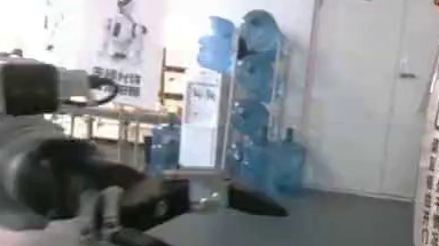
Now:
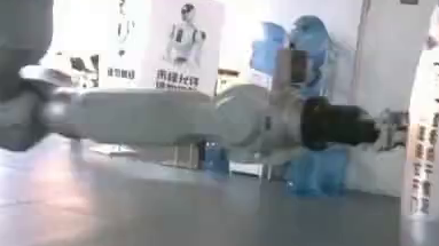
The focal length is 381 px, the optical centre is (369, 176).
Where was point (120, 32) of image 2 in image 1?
[47, 25]
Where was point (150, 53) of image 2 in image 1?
[84, 48]
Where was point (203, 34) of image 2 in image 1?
[143, 29]
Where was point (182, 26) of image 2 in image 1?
[120, 20]
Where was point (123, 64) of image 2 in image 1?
[52, 61]
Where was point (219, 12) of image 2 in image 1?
[160, 4]
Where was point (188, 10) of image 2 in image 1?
[126, 3]
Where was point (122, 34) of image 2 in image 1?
[49, 28]
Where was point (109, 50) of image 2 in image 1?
[34, 45]
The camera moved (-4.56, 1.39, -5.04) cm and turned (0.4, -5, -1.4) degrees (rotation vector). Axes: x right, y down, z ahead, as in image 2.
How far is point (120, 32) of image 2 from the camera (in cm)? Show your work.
Match in image 1: (47, 25)
Lens distortion: small
With the camera's turn undone = (47, 25) rotated by (-0.4, 5, 1.4) degrees = (104, 31)
Parallax in x = 104 - 120 = -16 px
Pixels from centre = 104 - 369 = -265 px
Depth = (focal length * move right - pixels from centre * move ahead) / parallax = (381 * (-4.56) - (-265) * (-5.04)) / (-16) = (-1737.36 - 1335.6) / (-16) = -3072.96 / (-16) = 192.1 cm
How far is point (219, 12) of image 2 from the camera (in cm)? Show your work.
Match in image 1: (160, 4)
Lens distortion: small
With the camera's turn undone = (160, 4) rotated by (-0.4, 5, 1.4) degrees = (206, 10)
Parallax in x = 206 - 219 = -13 px
Pixels from centre = 206 - 369 = -163 px
Depth = (focal length * move right - pixels from centre * move ahead) / parallax = (381 * (-4.56) - (-163) * (-5.04)) / (-13) = (-1737.36 - 821.52) / (-13) = -2558.88 / (-13) = 196.8 cm
